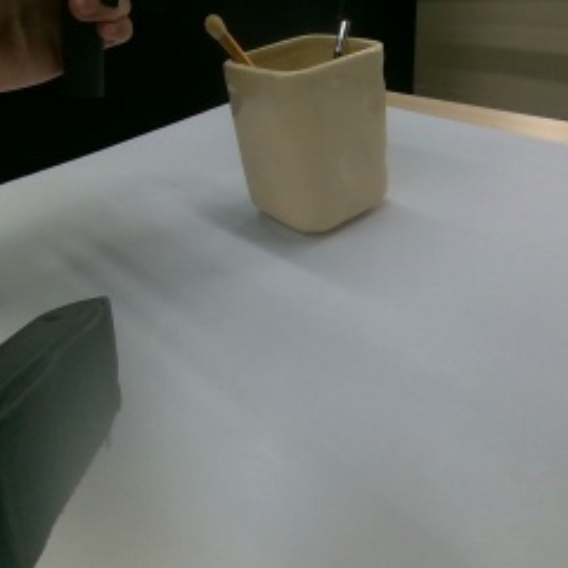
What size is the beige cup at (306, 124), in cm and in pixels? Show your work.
Real size ≈ 13.7 cm
Edge pixels: (302, 39), (313, 230)
Apparent size = √((313 - 302)² + (230 - 39)²) = 191 px
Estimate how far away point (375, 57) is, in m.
0.308
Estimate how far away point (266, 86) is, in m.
0.298
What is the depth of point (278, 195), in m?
0.345
